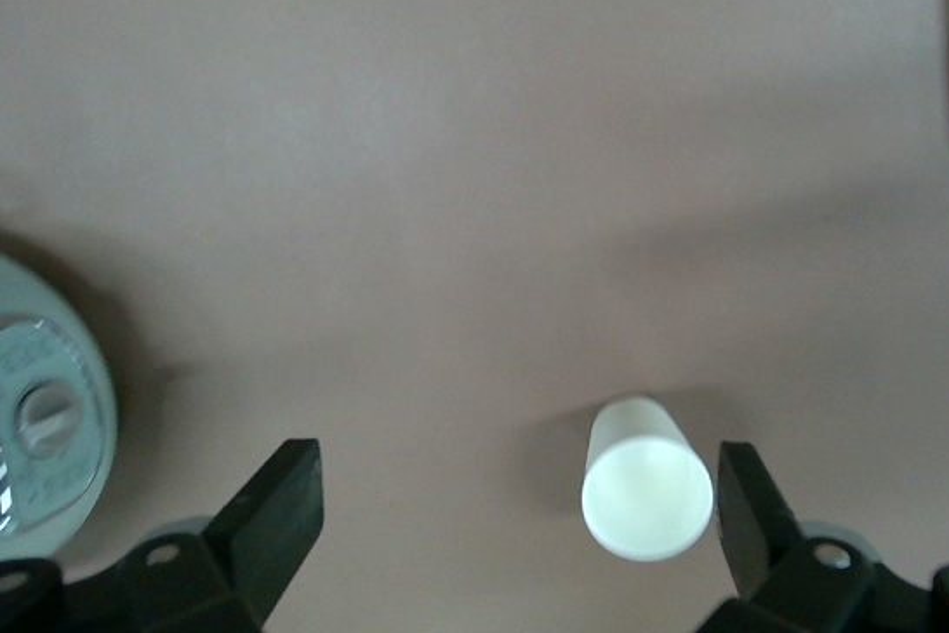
Relative to the gripper, is the white cup on the left? Write 1 for yes and 0 for no. 0
How far away along the pointing direction is the white cup from the gripper fingertips? Approximately 22.2cm
If I want the jaws centered on the white cup vertically in the wrist view, how far up or down do I go? Down 12.2cm
